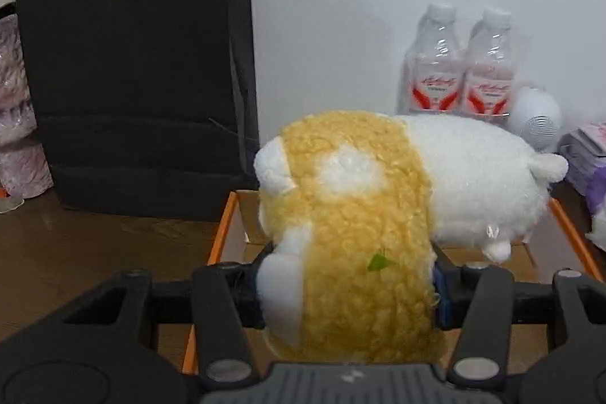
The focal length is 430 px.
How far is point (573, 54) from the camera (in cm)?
51.8
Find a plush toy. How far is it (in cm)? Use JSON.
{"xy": [358, 191], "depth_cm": 12.1}
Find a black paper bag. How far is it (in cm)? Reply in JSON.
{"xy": [137, 24], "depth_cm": 34.8}
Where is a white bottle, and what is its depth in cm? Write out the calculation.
Position in the image: (434, 67)
Endpoints: (405, 56), (463, 63)
Span in the image = √((463 - 405)² + (63 - 56)²) = 58 px
True span ≈ 6.7 cm
Depth = focal length · true span / span in the image = 430 · 6.7 / 58 = 49.7 cm
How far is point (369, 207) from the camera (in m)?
0.117
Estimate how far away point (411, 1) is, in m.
0.472
